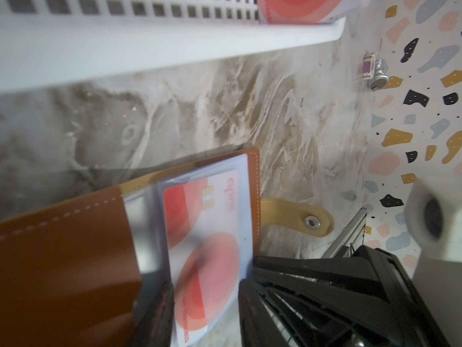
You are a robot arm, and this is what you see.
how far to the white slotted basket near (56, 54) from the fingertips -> 9.7 centimeters.
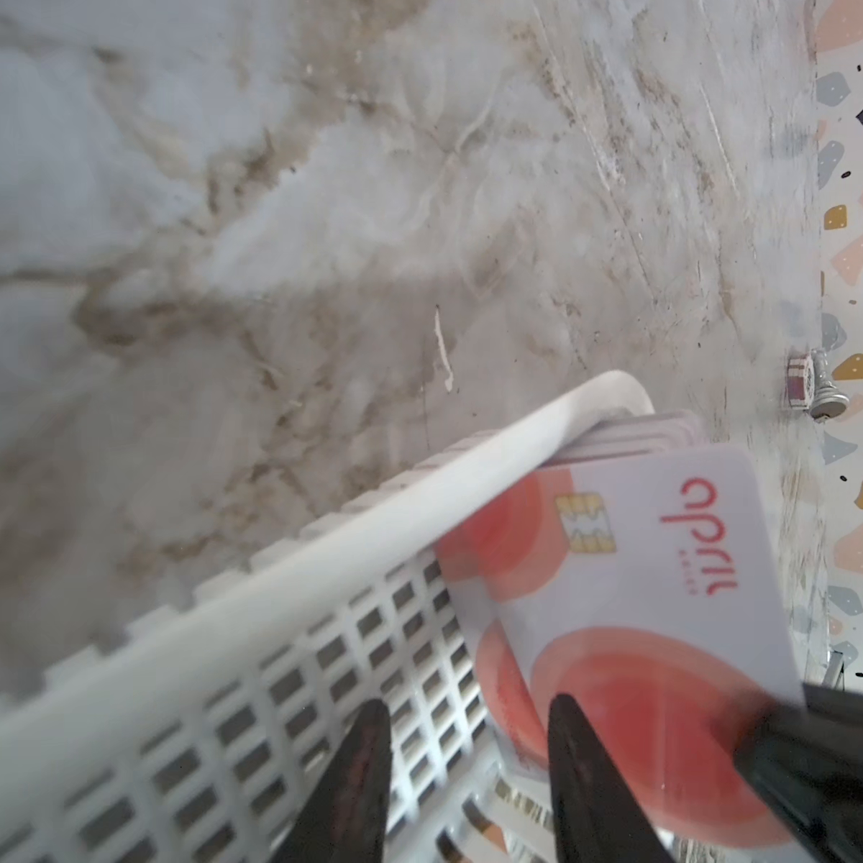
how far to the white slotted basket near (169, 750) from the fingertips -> 5.0 centimeters.
